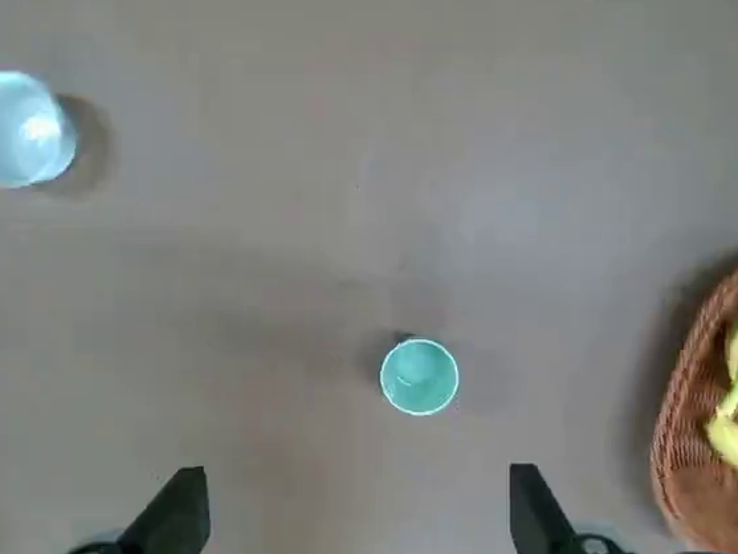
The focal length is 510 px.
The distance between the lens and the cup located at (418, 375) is 0.58 m.
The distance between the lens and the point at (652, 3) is 0.54 m.
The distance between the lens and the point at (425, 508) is 0.60 m.
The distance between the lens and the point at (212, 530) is 0.63 m.
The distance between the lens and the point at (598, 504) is 0.58 m.
